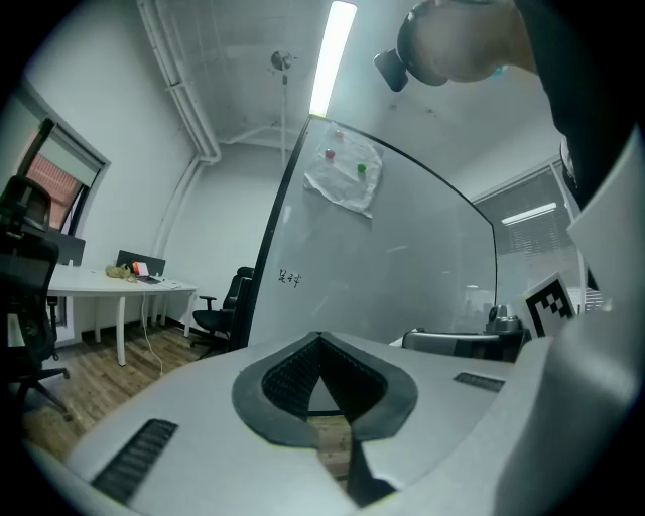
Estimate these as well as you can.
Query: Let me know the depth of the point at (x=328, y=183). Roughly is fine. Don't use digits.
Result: thirty-eight centimetres
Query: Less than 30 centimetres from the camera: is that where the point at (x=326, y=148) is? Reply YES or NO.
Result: NO
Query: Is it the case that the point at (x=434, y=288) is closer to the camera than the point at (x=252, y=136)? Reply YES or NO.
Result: YES
